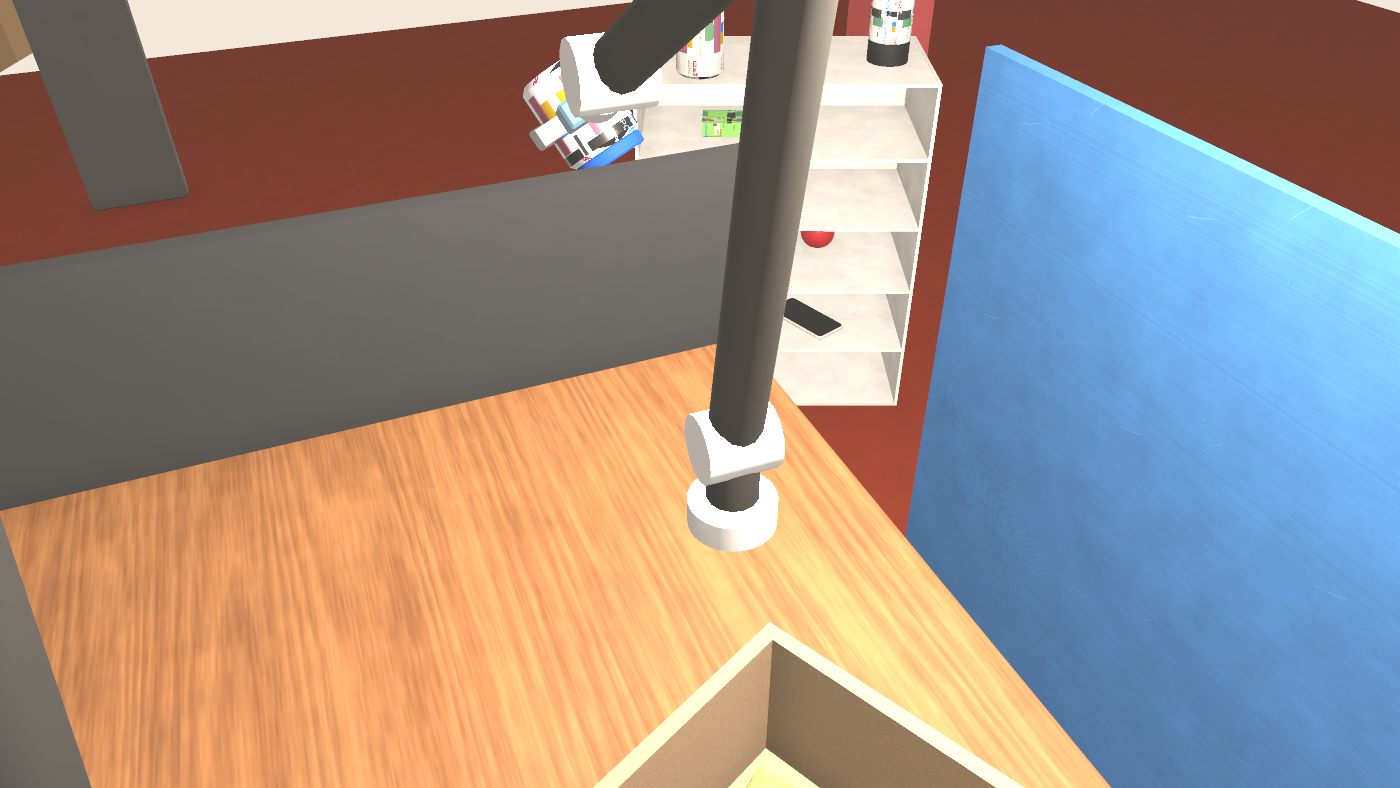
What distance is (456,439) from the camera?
3.313 ft

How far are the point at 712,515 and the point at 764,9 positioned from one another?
1.449 ft

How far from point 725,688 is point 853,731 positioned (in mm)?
87

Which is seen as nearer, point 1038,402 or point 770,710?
point 770,710

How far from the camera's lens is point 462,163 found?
321.5 centimetres

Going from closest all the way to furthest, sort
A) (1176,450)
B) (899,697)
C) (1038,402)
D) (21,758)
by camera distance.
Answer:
(21,758), (899,697), (1176,450), (1038,402)

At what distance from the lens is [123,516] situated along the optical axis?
92.0 cm

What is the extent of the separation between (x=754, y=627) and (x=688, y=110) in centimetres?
145.1

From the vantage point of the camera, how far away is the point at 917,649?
0.80m

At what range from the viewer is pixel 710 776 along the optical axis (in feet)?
2.18

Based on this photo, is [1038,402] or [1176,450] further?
[1038,402]

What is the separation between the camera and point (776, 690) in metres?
0.68

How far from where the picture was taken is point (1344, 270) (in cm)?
76.7

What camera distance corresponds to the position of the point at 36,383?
2.873 feet

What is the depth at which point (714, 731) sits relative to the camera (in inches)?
25.20

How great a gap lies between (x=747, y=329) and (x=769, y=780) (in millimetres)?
312

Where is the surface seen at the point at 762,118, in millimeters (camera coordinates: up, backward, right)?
(166, -610, 38)

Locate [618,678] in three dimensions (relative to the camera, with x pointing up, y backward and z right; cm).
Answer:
(-21.8, -77.5, -6.2)

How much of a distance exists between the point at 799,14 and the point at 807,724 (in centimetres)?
44.4

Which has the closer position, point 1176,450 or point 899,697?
point 899,697

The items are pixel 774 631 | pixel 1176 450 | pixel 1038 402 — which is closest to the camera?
pixel 774 631

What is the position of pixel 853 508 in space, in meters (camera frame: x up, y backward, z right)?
(-0.105, -0.928, 0.141)

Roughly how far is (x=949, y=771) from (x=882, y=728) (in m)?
0.05
